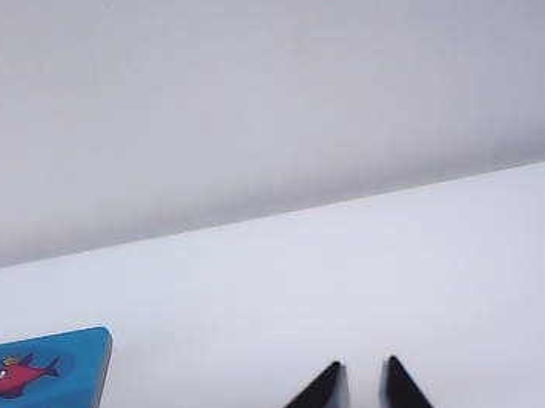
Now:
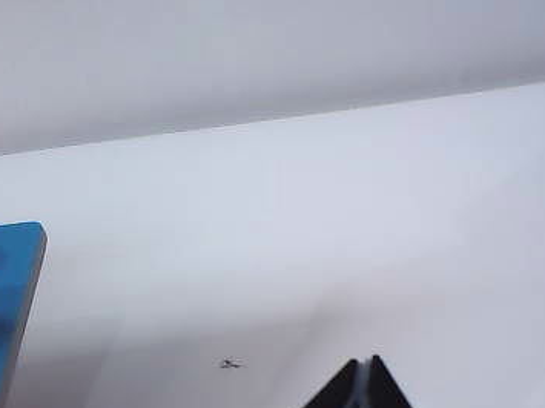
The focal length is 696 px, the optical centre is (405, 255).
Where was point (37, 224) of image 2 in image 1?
[103, 328]
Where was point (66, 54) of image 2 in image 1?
[121, 162]
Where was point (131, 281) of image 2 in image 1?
[186, 374]
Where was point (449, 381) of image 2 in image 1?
out of view
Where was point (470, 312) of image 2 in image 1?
[511, 390]
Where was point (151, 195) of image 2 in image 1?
[202, 289]
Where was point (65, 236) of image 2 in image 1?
[128, 335]
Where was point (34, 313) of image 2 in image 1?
out of view
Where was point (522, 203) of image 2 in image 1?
out of view
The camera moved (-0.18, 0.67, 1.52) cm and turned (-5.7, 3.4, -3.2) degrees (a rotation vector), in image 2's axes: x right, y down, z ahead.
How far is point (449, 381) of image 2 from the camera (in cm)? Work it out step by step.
In image 1: out of view, so can't triangulate
Depth ≈ 27.0 cm
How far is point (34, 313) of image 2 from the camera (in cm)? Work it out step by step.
In image 1: out of view, so can't triangulate
Depth ≈ 34.1 cm
